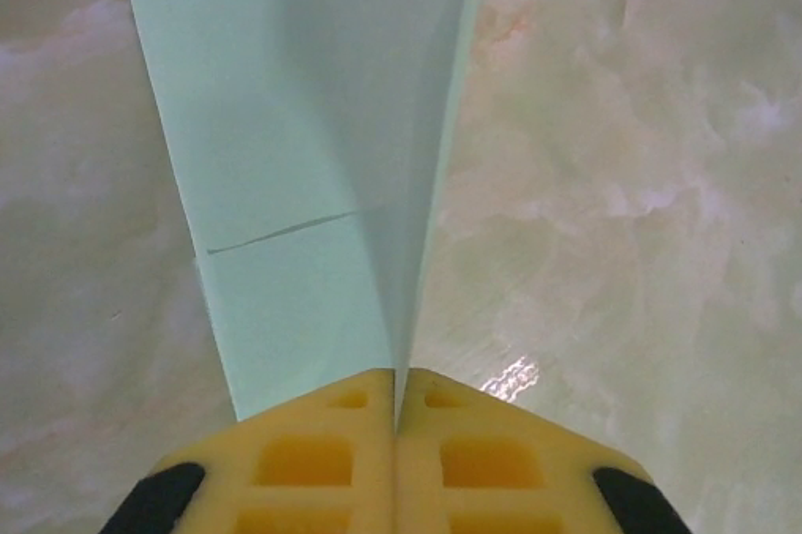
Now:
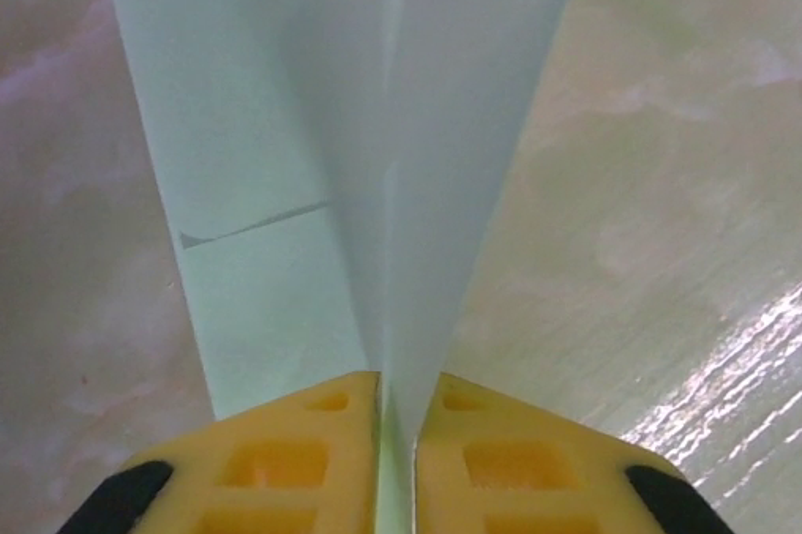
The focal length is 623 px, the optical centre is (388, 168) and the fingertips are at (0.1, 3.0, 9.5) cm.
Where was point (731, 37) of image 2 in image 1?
[599, 176]
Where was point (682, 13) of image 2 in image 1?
[571, 151]
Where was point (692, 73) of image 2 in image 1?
[571, 198]
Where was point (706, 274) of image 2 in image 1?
[562, 352]
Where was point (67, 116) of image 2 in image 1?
[23, 119]
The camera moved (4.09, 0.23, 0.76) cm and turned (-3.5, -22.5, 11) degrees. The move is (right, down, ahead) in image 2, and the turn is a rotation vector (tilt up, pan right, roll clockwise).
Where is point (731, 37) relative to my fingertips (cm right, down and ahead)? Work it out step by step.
Same point in image 1: (599, 176)
Lens distortion: small
Without the rotation = (599, 176) rotated by (3.5, 22.5, -11) degrees = (926, 56)
Shift in x = 926 - 731 = 195 px
Pixels from centre = 926 - 388 = 538 px
Depth = (focal length * move right - pixels from centre * move ahead) / shift = (623 * 4.09 - 538 * 0.76) / 195 = (2548.07 - 408.88) / 195 = 2139.19 / 195 = 11.0 cm
Right of the camera = (x - centre x) * depth / focal length = (731 - 388) * 11.0 / 623 = 6.1 cm
Down from the camera = (y - centre y) * depth / focal length = (37 - 168) * 11.0 / 623 = -2.3 cm
Offset = (right, down, depth) - fingertips = (6.1, -2.3, 11.0) - (0.1, 3.0, 9.5) = (6.0, -5.3, 1.5) cm
Between the fingers? no
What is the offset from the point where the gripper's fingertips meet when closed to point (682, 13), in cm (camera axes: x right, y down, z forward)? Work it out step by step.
Same point in image 1: (571, 151)
Lens distortion: small
Without the rotation = (571, 151) rotated by (3.5, 22.5, -11) degrees = (877, 34)
Shift in x = 877 - 682 = 195 px
Pixels from centre = 877 - 388 = 489 px
Depth = (focal length * move right - pixels from centre * move ahead) / shift = (623 * 4.09 - 489 * 0.76) / 195 = (2548.07 - 371.64) / 195 = 2176.43 / 195 = 11.2 cm
Right of the camera = (x - centre x) * depth / focal length = (682 - 388) * 11.2 / 623 = 5.3 cm
Down from the camera = (y - centre y) * depth / focal length = (13 - 168) * 11.2 / 623 = -2.8 cm
Offset = (right, down, depth) - fingertips = (5.3, -2.8, 11.2) - (0.1, 3.0, 9.5) = (5.2, -5.8, 1.7) cm
Between the fingers? no
